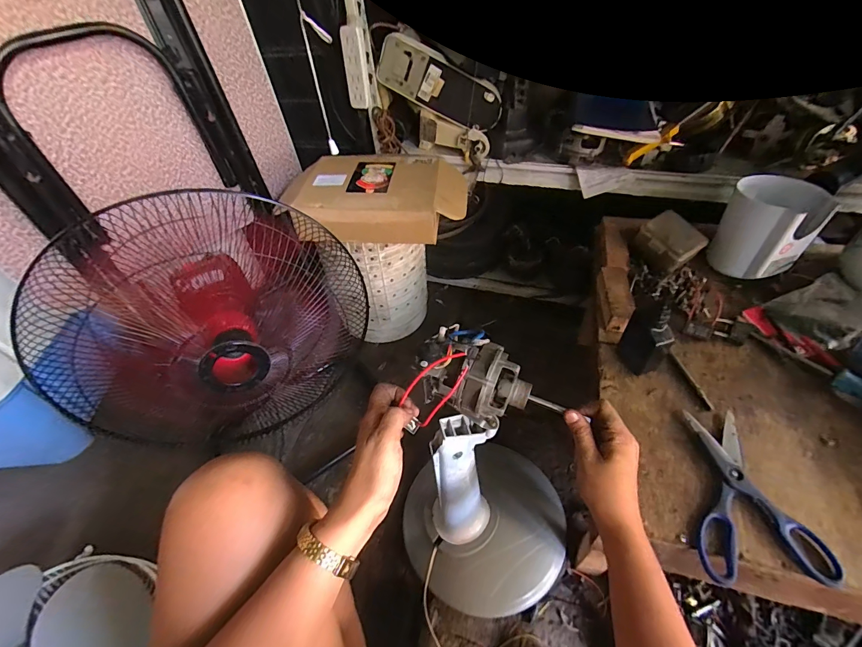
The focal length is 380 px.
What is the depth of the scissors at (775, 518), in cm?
43.4
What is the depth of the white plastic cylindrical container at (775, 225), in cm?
61.5
